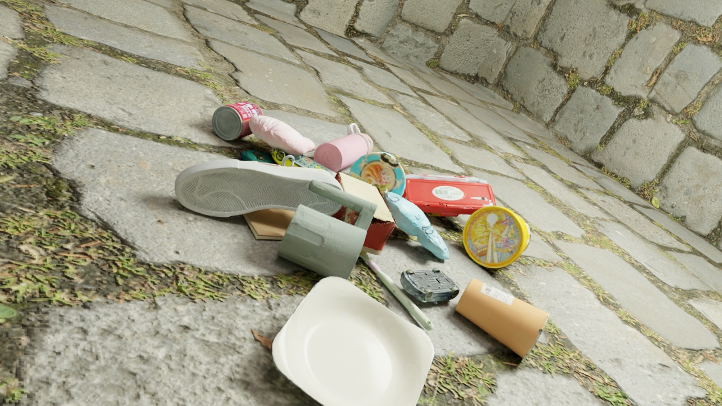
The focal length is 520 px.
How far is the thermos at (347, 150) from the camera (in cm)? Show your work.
Edge pixels: (321, 165), (366, 134)
True size across the line of sight: about 11.9 cm
Apparent size = sqrt((366 - 321)^2 + (165 - 134)^2) = 55 px
Distance = focal length * true size / apparent size = 520 * 11.9 / 55 = 112.5 cm
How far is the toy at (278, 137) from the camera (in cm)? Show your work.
Edge pixels: (252, 117), (310, 152)
True size across the line of sight: about 13.1 cm
Apparent size = sqrt((310 - 252)^2 + (152 - 117)^2) = 68 px
Distance = focal length * true size / apparent size = 520 * 13.1 / 68 = 100.2 cm
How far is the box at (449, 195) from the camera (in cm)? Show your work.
Edge pixels: (403, 194), (495, 198)
True size across the line of sight: about 19.6 cm
Apparent size = sqrt((495 - 403)^2 + (198 - 194)^2) = 92 px
Distance = focal length * true size / apparent size = 520 * 19.6 / 92 = 110.8 cm
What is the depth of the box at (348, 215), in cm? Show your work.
Edge pixels: (335, 176), (389, 236)
True size across the line of sight: about 13.2 cm
Apparent size = sqrt((389 - 335)^2 + (236 - 176)^2) = 81 px
Distance = focal length * true size / apparent size = 520 * 13.2 / 81 = 84.7 cm
